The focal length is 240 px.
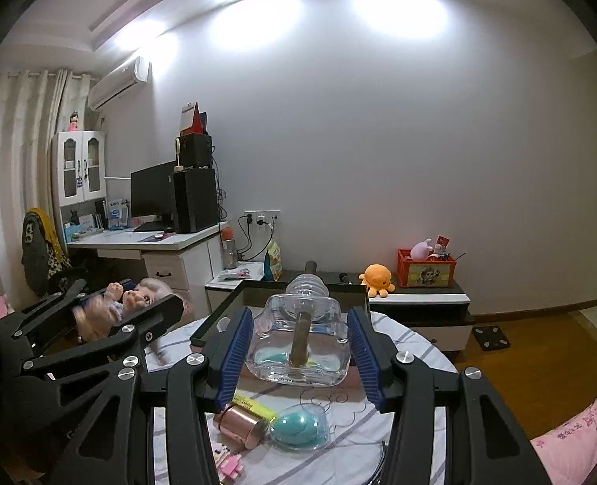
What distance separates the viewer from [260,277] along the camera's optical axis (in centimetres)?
139.8

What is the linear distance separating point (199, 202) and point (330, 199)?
30.56 inches

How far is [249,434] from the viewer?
196 mm

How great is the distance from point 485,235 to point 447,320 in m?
0.669

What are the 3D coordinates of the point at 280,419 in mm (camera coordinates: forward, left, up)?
(228, 21, -206)

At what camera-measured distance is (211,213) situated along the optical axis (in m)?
1.460

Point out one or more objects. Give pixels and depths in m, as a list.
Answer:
- striped cloth (416, 344): 0.367 m
- black tray (232, 301): 0.490 m

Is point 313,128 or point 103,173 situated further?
point 103,173

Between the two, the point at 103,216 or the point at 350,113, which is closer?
the point at 350,113

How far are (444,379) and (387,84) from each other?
157.4 centimetres

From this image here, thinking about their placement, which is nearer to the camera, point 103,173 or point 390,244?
point 390,244

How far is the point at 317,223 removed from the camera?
1483 mm

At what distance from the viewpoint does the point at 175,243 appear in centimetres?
110.5

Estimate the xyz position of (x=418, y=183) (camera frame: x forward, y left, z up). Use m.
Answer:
(1.292, -0.713, 0.353)

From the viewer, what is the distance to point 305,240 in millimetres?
1526

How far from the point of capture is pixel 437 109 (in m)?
1.141

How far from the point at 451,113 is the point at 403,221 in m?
0.782

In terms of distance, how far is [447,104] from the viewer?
3.661ft
